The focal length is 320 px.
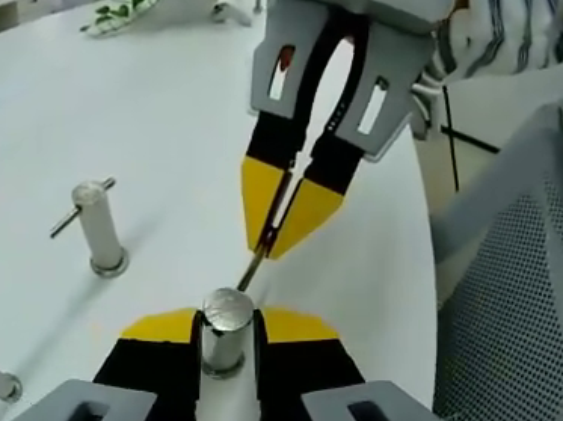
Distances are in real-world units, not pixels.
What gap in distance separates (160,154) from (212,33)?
1.659 ft

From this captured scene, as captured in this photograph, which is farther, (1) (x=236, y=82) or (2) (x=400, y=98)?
(1) (x=236, y=82)

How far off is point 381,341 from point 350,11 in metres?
0.190

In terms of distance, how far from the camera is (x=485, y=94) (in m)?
2.049

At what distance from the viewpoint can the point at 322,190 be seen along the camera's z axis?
0.475 feet

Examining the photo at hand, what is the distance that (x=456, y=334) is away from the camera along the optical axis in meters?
0.215

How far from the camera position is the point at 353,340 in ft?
0.621

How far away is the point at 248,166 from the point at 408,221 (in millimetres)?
191

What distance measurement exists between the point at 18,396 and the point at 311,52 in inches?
9.37

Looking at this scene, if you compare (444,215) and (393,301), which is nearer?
(393,301)

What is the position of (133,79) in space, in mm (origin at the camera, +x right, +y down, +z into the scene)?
(-214, -192, 405)

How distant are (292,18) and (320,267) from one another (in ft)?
0.536

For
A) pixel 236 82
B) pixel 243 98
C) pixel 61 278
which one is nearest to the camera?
pixel 61 278

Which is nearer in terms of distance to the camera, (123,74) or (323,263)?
(323,263)

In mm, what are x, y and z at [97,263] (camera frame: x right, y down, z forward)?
(-115, 37, 178)

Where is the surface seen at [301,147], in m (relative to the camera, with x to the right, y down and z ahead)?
(0.010, -0.030, 0.151)

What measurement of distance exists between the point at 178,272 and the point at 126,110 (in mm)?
240

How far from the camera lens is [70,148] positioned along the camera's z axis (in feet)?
0.876

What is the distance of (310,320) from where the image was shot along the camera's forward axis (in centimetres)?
10.1

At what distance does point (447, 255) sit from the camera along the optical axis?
0.268 metres

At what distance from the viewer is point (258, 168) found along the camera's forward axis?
148mm

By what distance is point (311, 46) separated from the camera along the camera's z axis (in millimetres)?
131

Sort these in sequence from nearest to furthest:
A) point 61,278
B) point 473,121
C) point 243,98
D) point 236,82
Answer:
1. point 61,278
2. point 243,98
3. point 236,82
4. point 473,121
